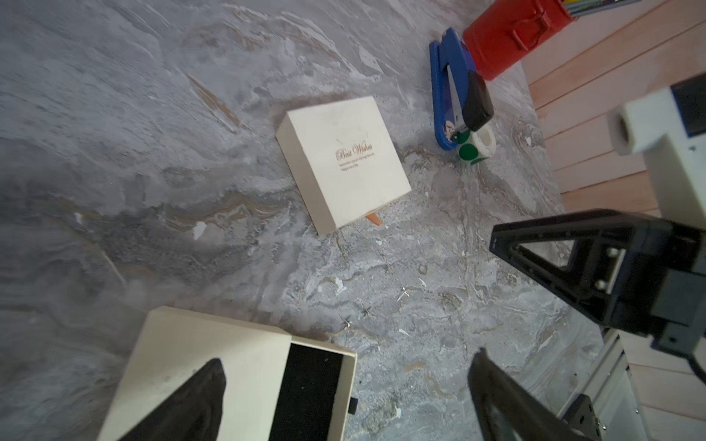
**Tell me the x, y and z of the stapler as seen from the camera, in m, with x right, y down, z forward.**
(0.138, -0.153, 0.300)

